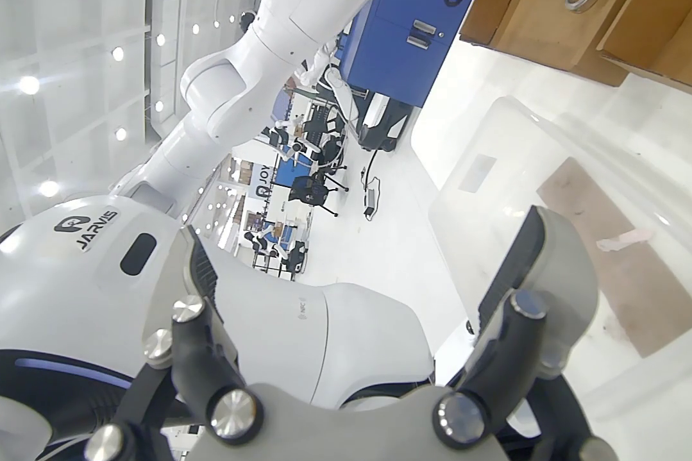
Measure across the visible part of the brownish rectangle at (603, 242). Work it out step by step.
Real span ≈ 20.7 cm
Edge pixels: (552, 174), (675, 339)
Span in the image = sqrt((675 - 552)^2 + (339 - 174)^2) = 206 px
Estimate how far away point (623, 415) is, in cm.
25.0
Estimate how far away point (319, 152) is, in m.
4.066
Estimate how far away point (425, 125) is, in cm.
73.2
